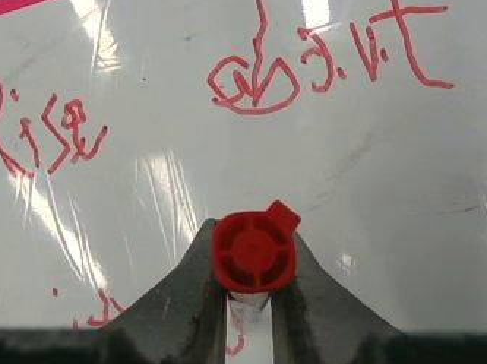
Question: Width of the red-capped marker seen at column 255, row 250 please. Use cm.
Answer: 1.4 centimetres

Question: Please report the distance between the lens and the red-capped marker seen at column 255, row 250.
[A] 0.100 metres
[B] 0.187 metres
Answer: A

